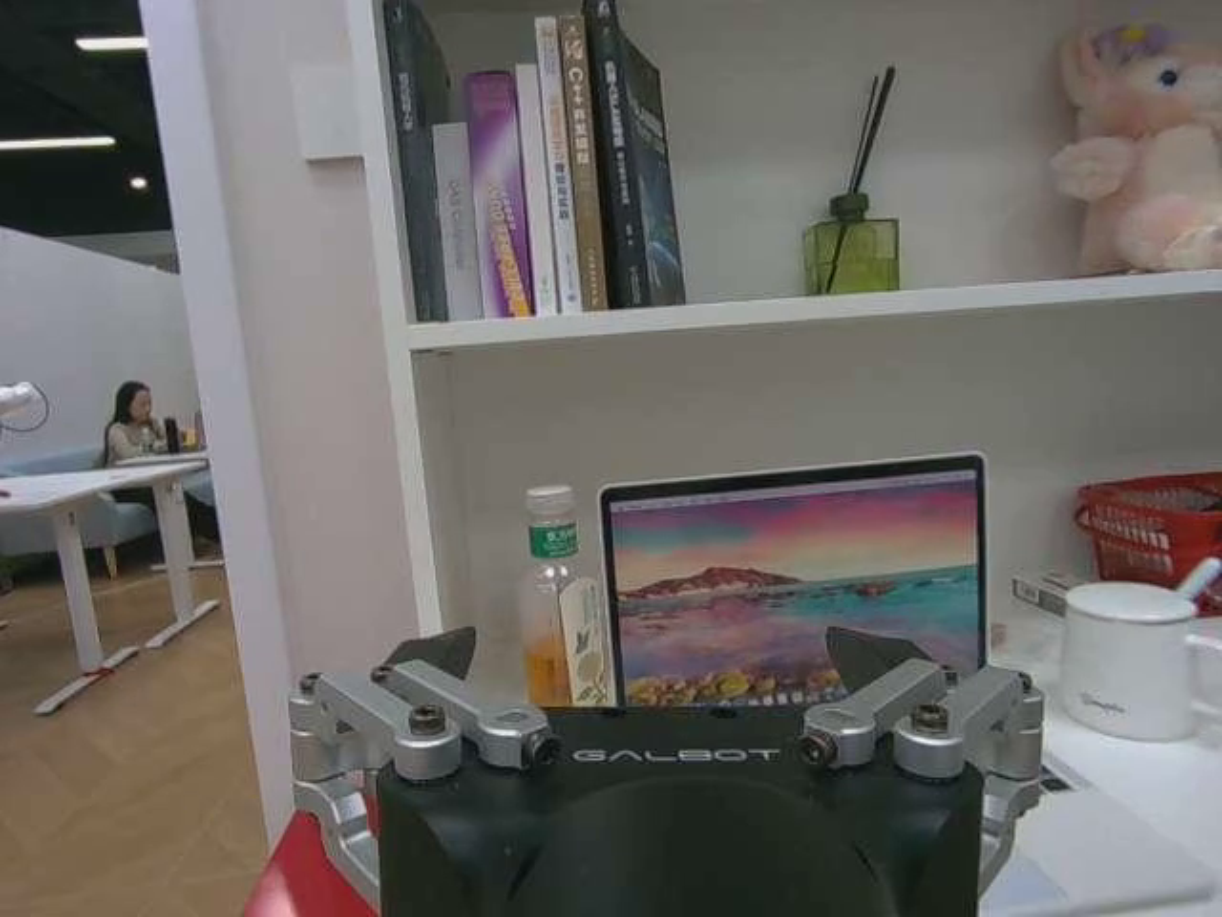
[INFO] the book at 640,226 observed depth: 632 millimeters.
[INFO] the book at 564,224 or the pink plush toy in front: The book.
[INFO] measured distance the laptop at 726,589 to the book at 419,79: 472 millimeters.
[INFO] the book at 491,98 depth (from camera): 612 millimeters.
